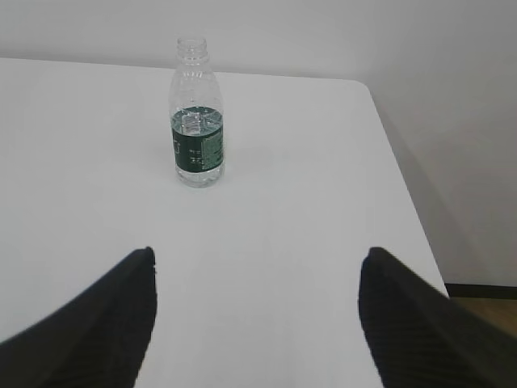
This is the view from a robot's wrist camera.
object width the bottle: 6 centimeters
depth to the bottle: 43 centimeters
the green label z-depth: 46 centimeters
approx. length of the bottle: 18 centimeters
